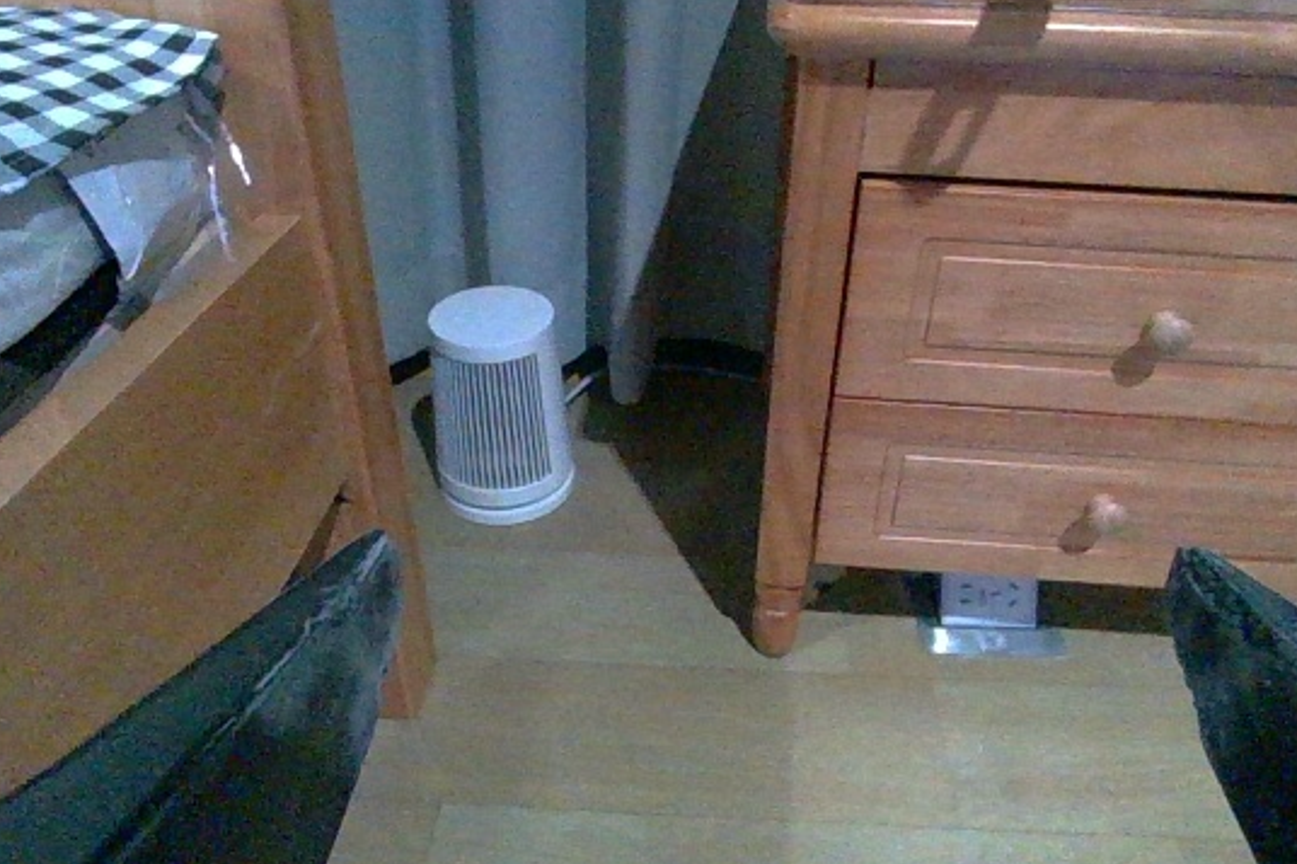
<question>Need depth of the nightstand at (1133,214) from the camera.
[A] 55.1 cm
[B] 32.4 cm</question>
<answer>[A]</answer>
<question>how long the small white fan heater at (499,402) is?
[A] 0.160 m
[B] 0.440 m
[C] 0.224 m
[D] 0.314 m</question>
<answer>[C]</answer>
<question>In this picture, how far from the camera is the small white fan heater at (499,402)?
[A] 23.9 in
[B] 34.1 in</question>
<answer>[B]</answer>
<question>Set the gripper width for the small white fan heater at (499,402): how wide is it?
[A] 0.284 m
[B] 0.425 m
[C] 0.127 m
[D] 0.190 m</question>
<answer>[C]</answer>
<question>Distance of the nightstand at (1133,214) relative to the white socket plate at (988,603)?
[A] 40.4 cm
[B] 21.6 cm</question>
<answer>[A]</answer>
